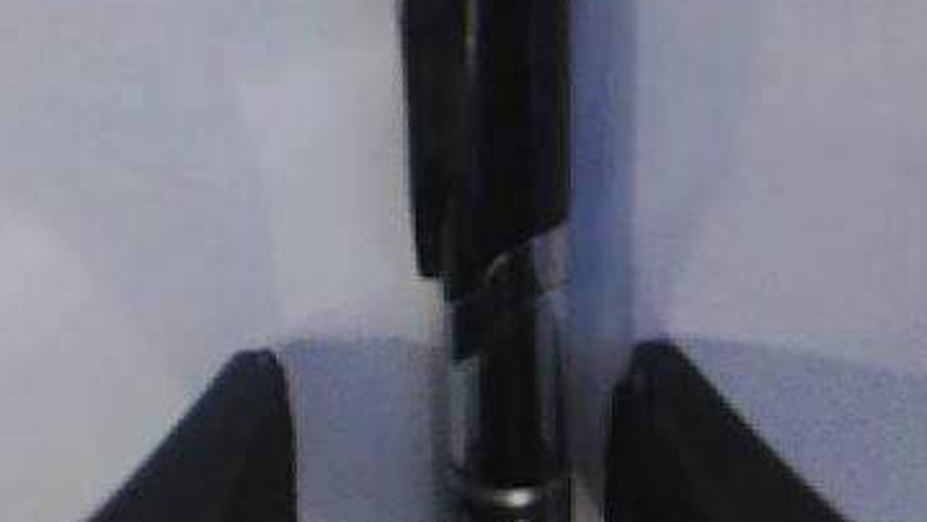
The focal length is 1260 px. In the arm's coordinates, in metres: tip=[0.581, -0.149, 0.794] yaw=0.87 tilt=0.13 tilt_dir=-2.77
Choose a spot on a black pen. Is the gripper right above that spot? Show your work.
Black pen: pixel (491, 326)
Spot straight below the gripper: (445, 384)
Error right in the image ≈ 0.004 m
Error up in the image ≈ 0.010 m
Image right, in the arm's axes = (cos(yaw), sin(yaw)) = (cos(0.87), sin(0.87)) = (0.645, 0.764)
Image up, in the arm's axes = (-sin(yaw), cos(yaw)) = (-0.764, 0.645)
Move = error right × image right + error up × image up = 0.004 × (0.645, 0.764) + 0.010 × (-0.764, 0.645) = (-0.005, 0.010) m
Target = tip + move = (0.581, -0.149) + (-0.005, 0.010) = (0.576, -0.139) m
Length of the move = √((-0.005)² + 0.010²) = 0.011 m
Lined up (within 0.02 m)? 0.011 < 0.02, so yes
